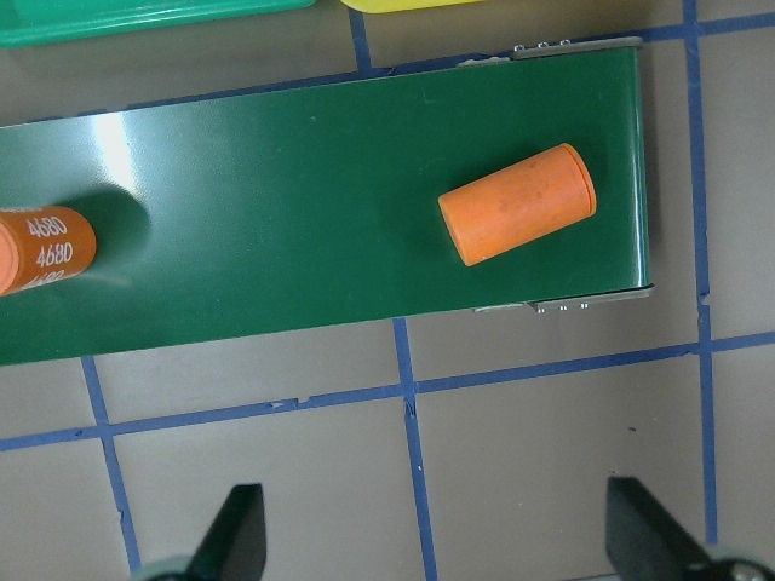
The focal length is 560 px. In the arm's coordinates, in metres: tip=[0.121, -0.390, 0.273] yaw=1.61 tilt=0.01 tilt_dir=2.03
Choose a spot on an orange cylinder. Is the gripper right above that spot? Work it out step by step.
Orange cylinder: at (517, 205)
Spot straight below the gripper: (403, 325)
Offset right in the picture ≈ 0.065 m
Offset up in the picture ≈ 0.088 m
Picture right, in the arm's axes = (cos(yaw), sin(yaw)) = (cos(1.61), sin(1.61)) = (-0.039, 0.999)
Picture up, in the arm's axes = (-sin(yaw), cos(yaw)) = (-0.999, -0.039)
Move = offset right × picture right + offset up × picture up = 0.065 × (-0.039, 0.999) + 0.088 × (-0.999, -0.039) = (-0.090, 0.062) m
Target = tip + move = (0.121, -0.390) + (-0.090, 0.062) = (0.031, -0.328) m
Distance to move = √((-0.090)² + 0.062²) = 0.109 m
Lined up (within 0.02 m)? 0.109 ≥ 0.02, so no
